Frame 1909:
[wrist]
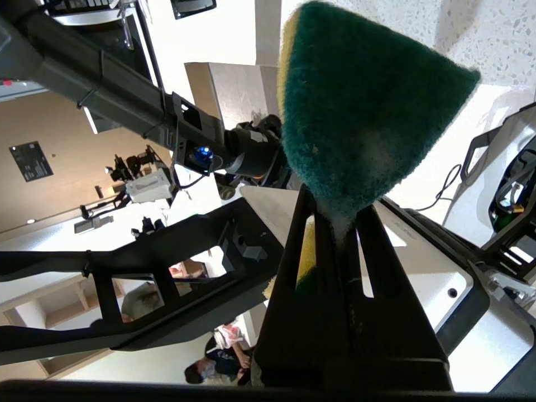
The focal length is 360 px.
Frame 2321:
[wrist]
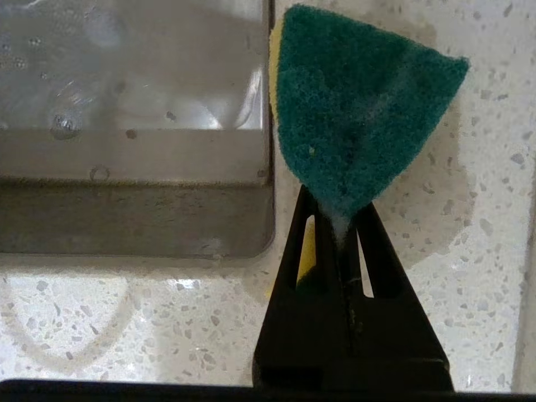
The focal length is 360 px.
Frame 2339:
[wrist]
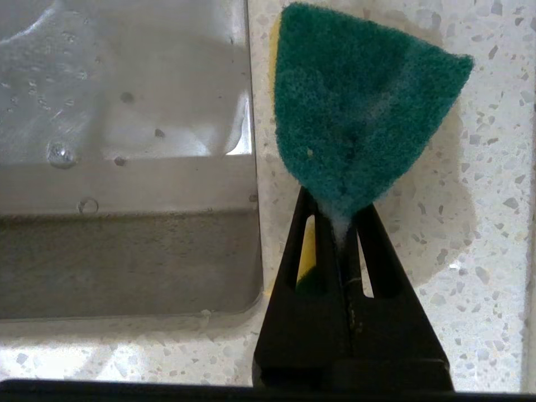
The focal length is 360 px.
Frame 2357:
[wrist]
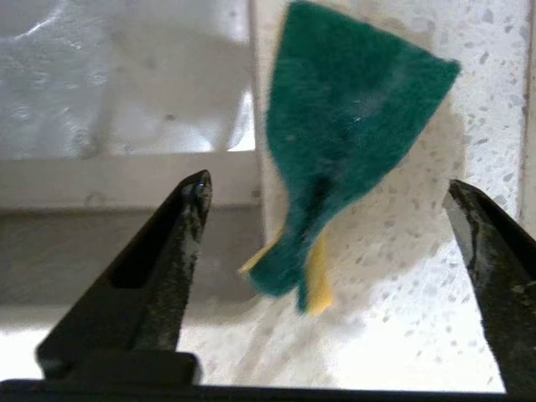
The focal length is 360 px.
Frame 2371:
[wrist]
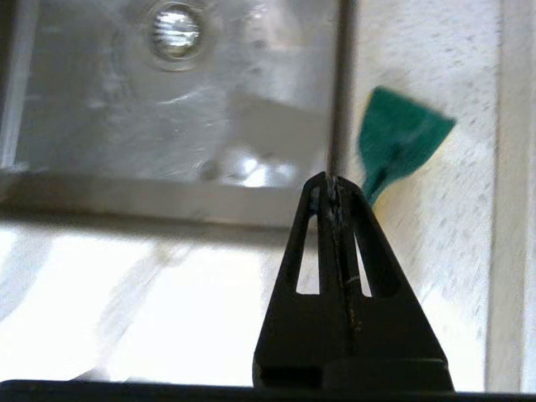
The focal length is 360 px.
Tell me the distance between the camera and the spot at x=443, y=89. 0.8ft.
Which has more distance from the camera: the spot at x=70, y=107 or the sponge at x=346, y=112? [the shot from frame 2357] The spot at x=70, y=107.
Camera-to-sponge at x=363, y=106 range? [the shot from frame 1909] 0.3ft.
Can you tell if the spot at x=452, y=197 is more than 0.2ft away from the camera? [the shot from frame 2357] Yep.
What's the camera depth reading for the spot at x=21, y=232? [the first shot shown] 10.7ft.
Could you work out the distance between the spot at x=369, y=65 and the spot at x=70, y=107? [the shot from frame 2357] 1.1ft.
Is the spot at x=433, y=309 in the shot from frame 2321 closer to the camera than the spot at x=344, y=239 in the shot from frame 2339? Nope.
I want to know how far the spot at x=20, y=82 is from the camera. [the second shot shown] 1.2ft.
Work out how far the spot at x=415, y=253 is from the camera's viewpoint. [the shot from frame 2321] 0.5ft.
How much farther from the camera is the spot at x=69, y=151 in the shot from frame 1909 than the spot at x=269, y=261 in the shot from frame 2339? 10.0ft.
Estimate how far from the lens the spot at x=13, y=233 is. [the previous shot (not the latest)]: 1.1ft.
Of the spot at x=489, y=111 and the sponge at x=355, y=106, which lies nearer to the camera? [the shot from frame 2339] The sponge at x=355, y=106.
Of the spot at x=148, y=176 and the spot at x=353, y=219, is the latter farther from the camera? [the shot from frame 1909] Nope.
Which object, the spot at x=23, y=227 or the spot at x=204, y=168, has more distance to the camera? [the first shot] The spot at x=23, y=227.
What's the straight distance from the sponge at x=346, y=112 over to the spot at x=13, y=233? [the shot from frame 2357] 1.1ft.
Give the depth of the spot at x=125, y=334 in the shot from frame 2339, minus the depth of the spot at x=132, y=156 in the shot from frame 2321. -0.7ft.
